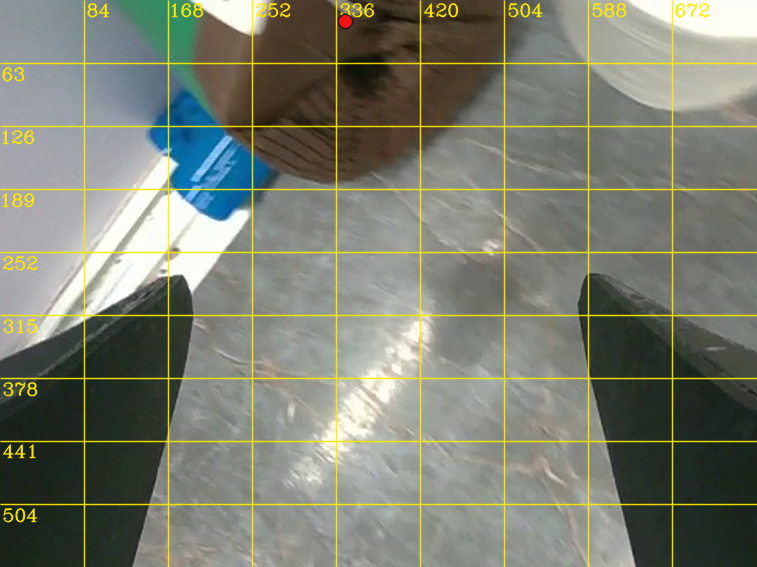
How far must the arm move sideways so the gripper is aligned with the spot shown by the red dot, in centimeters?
Compared with the fingertips, the spot shown by the red dot sits off to the side by 1.2 centimeters to the left.

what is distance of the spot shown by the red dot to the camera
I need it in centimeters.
The camera is separated from the spot shown by the red dot by 20.6 centimeters.

